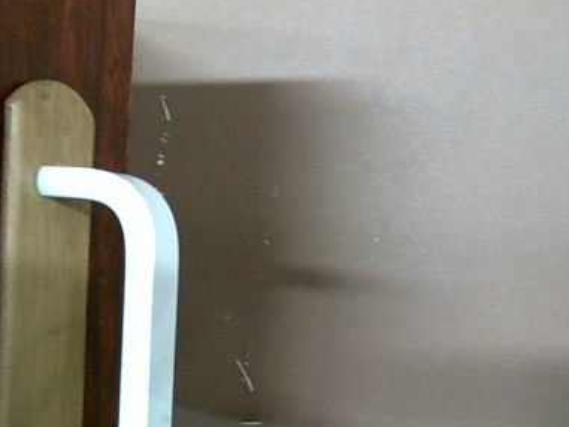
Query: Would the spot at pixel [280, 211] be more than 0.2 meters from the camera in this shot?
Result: Yes.
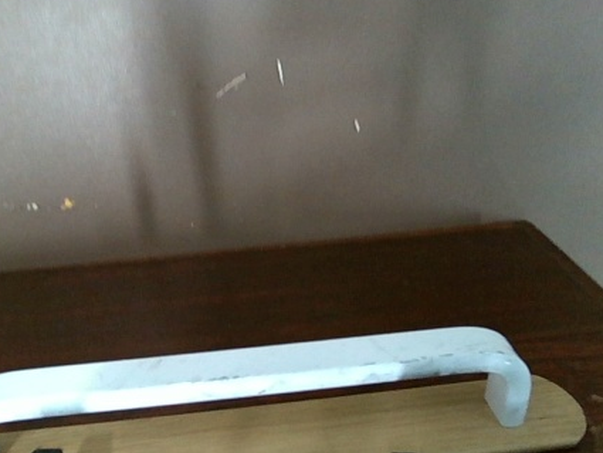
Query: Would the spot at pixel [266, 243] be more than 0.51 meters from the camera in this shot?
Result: No.
